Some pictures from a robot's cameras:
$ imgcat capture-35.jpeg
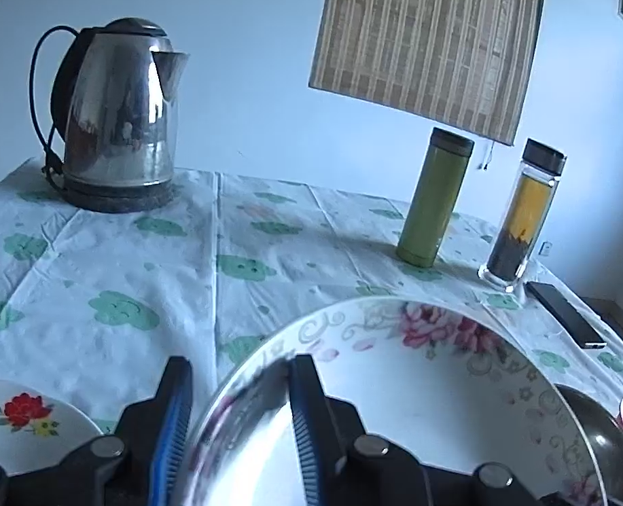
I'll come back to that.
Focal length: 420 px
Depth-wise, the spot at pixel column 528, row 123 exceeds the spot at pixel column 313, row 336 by 1880mm.
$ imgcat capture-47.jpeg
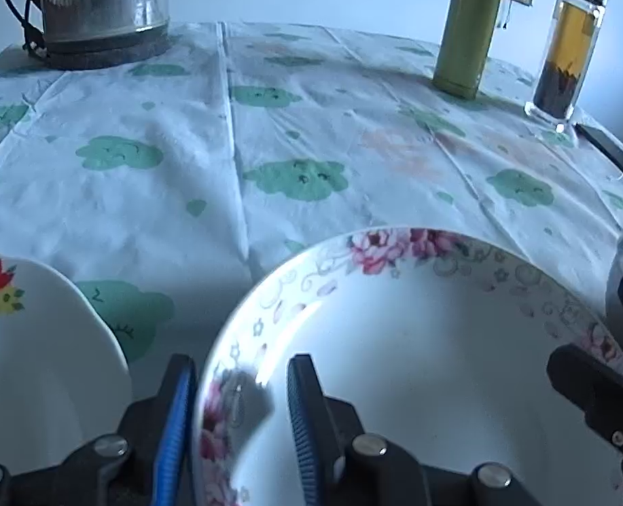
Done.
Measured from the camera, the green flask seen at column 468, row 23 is 405mm away.
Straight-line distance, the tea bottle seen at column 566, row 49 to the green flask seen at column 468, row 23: 143mm.
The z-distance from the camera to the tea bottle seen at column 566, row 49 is 409mm.
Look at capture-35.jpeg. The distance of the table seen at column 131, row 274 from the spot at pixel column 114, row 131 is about 209mm.
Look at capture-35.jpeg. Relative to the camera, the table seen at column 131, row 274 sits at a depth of 371mm.
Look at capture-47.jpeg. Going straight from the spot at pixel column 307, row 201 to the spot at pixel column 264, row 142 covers 74mm.
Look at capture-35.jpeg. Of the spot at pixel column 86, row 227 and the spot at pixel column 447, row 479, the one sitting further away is the spot at pixel column 86, row 227.
